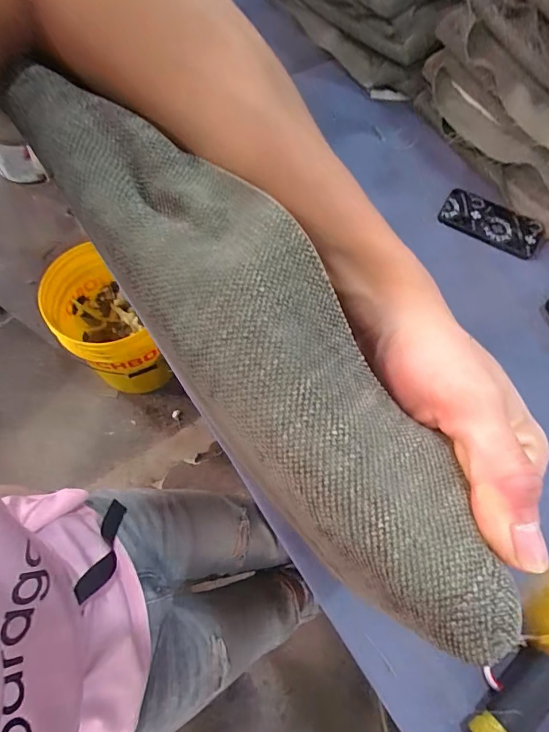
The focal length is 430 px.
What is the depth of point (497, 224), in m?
0.706
